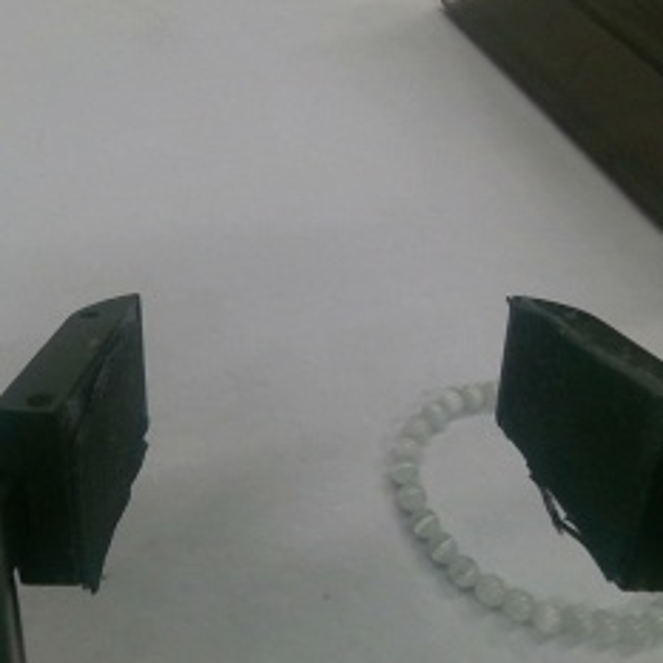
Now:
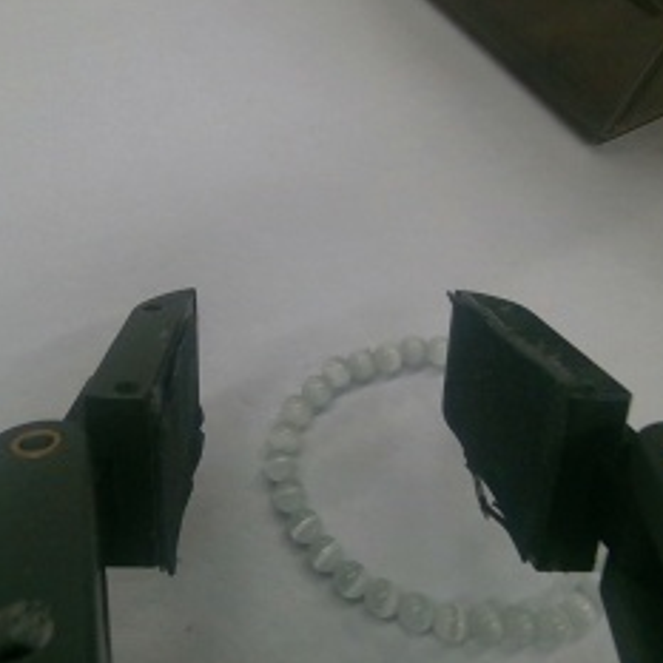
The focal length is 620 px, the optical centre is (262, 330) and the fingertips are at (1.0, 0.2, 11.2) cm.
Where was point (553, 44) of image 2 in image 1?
[638, 143]
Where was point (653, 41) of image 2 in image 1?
out of view
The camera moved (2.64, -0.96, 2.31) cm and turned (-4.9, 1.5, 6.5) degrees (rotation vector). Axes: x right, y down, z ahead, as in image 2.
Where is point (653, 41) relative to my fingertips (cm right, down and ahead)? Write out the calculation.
Same point in image 1: out of view, so can't triangulate
Estimated depth ≈ 13.8 cm
Right of the camera = (x − centre x) × depth / focal length = (653 − 262) × 13.8 / 620 = 8.7 cm
Down from the camera = (y − centre y) × depth / focal length = (41 − 330) × 13.8 / 620 = -6.4 cm
From the fingertips = (right, down, depth) − fingertips = (8.7, -6.4, 13.8) − (1.0, 0.2, 11.2) = (7.7, -6.6, 2.6) cm
Between the fingers? no
